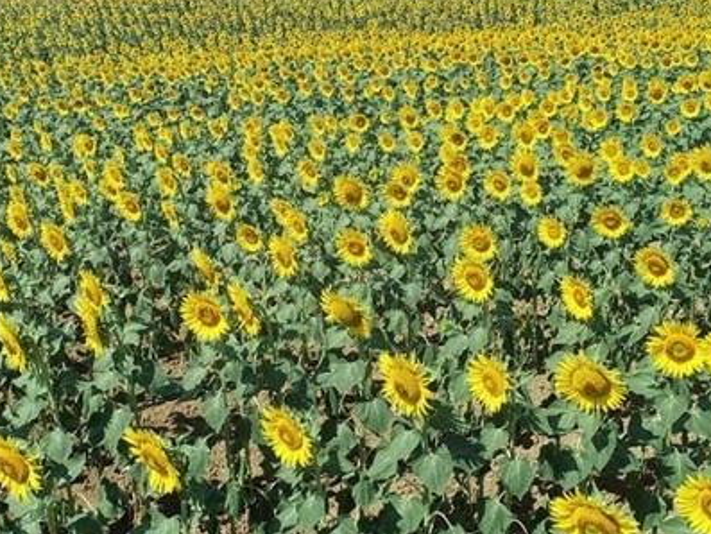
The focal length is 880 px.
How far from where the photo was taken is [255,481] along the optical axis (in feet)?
16.1

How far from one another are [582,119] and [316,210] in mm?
3326

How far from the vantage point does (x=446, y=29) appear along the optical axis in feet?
69.7

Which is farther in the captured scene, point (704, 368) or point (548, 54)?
point (548, 54)

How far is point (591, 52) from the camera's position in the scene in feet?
42.8

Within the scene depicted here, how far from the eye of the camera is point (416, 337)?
5.80 meters

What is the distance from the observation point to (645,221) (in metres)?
6.75

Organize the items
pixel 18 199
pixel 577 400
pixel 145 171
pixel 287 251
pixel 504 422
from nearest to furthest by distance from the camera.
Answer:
1. pixel 577 400
2. pixel 504 422
3. pixel 287 251
4. pixel 18 199
5. pixel 145 171

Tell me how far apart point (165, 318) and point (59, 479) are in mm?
3130

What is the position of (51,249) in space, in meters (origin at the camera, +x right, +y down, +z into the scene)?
(-1.84, -0.10, 5.37)

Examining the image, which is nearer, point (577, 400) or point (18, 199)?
point (577, 400)

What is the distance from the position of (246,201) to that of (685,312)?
12.0ft

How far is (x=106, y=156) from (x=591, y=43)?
7428 millimetres

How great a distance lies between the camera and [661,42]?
43.3 ft

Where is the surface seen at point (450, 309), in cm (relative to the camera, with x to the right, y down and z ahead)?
(66, 29, 608)

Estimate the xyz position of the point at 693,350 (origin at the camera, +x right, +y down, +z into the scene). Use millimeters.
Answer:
(1357, 334, 3503)

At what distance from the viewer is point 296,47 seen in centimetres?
1553

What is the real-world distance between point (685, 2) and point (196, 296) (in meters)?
22.2

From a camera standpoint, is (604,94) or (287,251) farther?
(604,94)

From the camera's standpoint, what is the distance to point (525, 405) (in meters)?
3.32

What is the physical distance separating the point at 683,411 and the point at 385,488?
4.52 ft

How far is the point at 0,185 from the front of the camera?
904 cm

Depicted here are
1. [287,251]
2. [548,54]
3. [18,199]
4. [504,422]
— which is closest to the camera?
[504,422]
